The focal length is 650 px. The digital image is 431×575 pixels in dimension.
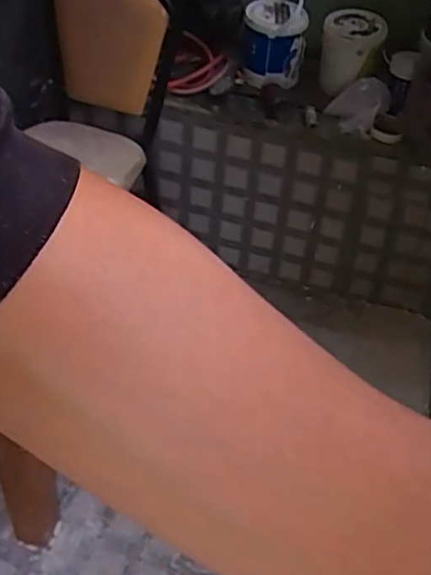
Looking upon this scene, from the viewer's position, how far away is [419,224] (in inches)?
69.79

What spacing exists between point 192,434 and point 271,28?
5.571ft

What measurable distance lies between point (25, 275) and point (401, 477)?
11.2 centimetres

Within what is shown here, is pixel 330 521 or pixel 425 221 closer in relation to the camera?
pixel 330 521

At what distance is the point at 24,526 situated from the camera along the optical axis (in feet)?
4.772

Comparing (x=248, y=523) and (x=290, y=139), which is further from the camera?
(x=290, y=139)

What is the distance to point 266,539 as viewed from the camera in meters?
0.174

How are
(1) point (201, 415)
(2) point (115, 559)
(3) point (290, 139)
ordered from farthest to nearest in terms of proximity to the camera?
(3) point (290, 139) → (2) point (115, 559) → (1) point (201, 415)

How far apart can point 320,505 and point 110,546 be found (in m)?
1.400

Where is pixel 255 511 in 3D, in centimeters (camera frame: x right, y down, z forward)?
(1.1, 5.7, 17.2)

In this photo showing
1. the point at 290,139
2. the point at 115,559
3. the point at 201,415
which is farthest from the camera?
the point at 290,139

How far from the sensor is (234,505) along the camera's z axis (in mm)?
171

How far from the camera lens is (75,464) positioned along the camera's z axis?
180mm

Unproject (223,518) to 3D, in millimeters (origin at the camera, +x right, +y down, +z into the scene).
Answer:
(2, 58, 172)

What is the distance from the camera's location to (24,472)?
1.509 meters

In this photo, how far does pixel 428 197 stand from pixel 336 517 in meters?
1.629

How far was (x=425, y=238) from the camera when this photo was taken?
5.859ft

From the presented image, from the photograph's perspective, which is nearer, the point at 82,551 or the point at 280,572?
the point at 280,572

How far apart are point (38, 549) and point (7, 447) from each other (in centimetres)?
22.5

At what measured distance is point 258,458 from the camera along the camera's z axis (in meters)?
0.171

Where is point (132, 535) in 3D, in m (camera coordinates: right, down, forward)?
(-0.174, 0.526, 1.464)

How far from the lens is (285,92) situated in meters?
1.760

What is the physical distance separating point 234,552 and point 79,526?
1.426m
